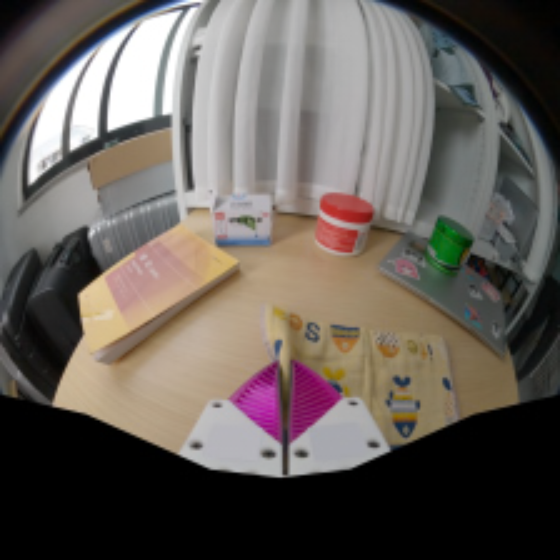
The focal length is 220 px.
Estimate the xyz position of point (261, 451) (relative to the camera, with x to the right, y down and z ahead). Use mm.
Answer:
(-7, 64, 63)

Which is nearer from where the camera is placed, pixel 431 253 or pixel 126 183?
pixel 431 253

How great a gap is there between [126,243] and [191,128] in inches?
17.76

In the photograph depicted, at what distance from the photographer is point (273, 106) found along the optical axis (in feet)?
1.039

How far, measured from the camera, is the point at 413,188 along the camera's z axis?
356 mm

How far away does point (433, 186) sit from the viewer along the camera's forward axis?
0.600 meters

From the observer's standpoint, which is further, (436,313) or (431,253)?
(431,253)

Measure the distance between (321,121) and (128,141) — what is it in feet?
1.898

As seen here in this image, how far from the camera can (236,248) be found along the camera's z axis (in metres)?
0.378

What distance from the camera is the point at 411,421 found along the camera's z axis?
0.485ft

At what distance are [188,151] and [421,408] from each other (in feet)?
2.048

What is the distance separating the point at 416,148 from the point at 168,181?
725 mm

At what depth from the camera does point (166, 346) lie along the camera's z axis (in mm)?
221

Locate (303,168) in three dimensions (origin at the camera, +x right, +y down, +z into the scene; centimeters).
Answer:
(4.7, -22.2, 39.9)

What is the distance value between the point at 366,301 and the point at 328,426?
9.55 inches

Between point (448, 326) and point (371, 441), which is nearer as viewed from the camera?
point (371, 441)

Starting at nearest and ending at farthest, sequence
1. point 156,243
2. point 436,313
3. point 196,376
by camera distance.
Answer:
point 196,376 < point 436,313 < point 156,243

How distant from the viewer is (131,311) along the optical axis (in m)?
0.223

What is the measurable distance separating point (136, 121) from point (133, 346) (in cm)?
101.7

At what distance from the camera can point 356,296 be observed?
0.302m

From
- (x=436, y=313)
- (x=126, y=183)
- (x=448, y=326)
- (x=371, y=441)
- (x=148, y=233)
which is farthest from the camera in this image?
(x=148, y=233)

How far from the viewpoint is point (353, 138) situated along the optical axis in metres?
0.326

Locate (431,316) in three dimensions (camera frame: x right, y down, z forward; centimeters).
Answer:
(23.1, 5.7, 27.3)
